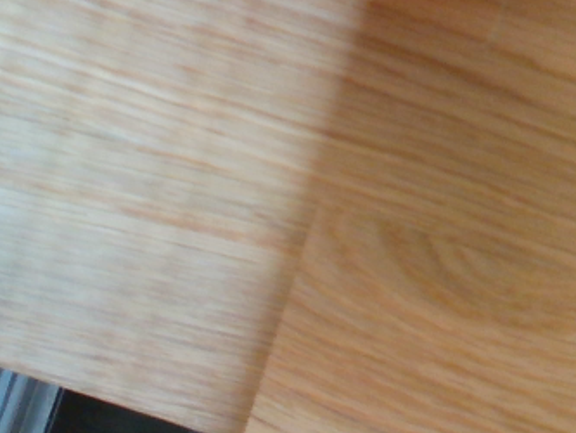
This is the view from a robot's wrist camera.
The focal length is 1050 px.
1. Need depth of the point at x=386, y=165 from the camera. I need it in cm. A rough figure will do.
It's roughly 26cm from the lens.
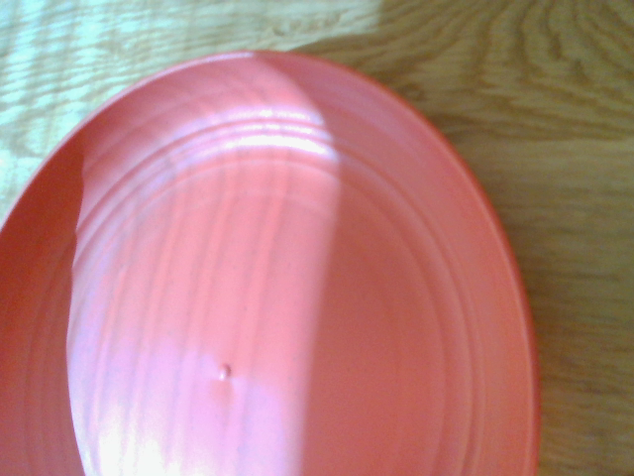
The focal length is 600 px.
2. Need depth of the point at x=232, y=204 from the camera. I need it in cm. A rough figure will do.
It's roughly 25cm from the lens.
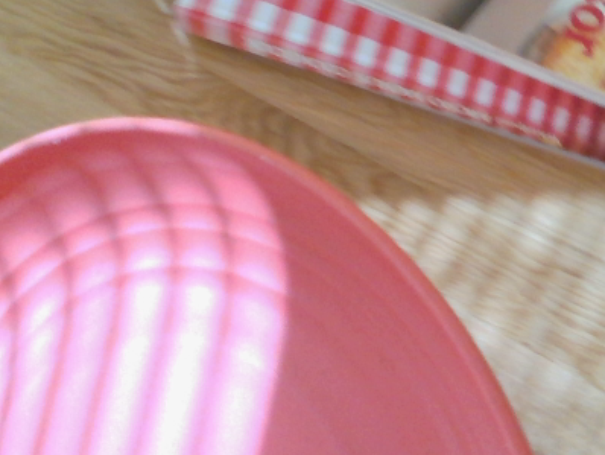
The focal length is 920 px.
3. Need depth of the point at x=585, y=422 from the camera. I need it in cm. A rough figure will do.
It's roughly 46cm from the lens.
